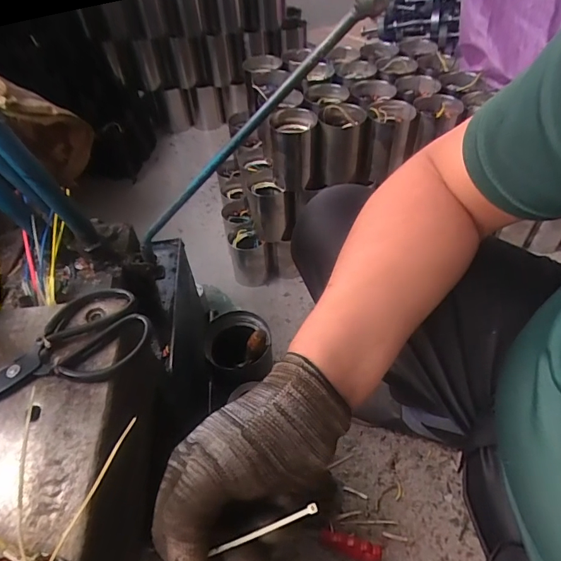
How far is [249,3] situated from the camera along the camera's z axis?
1.427m

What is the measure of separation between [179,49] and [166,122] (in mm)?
265

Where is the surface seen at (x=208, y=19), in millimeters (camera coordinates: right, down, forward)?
(-249, -904, 1416)

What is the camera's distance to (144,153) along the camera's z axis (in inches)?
55.24

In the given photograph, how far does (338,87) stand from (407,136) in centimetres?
21.6

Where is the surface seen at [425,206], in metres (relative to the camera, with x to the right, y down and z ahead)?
(0.118, -0.060, 0.339)

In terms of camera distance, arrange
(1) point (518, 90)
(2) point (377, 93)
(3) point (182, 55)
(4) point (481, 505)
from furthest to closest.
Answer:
(3) point (182, 55)
(2) point (377, 93)
(4) point (481, 505)
(1) point (518, 90)

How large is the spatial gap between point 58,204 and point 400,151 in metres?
0.600

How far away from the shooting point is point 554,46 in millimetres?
258

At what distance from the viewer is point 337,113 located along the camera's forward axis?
796 mm

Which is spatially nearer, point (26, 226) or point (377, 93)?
point (26, 226)

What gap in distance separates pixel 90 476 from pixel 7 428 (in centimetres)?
9.0

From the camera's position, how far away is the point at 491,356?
1.415 feet

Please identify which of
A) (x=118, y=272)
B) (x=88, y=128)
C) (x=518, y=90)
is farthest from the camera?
(x=88, y=128)

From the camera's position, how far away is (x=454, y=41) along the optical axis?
1.429 metres

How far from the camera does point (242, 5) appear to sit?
141.9cm

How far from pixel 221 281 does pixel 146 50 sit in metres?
0.902

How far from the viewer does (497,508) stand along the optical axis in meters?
0.368

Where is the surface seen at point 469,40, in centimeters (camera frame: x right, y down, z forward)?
(60.8, -77.2, 131.6)

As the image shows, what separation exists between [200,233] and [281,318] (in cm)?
37.5

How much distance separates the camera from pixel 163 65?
1416 mm

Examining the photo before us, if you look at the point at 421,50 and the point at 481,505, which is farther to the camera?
the point at 421,50
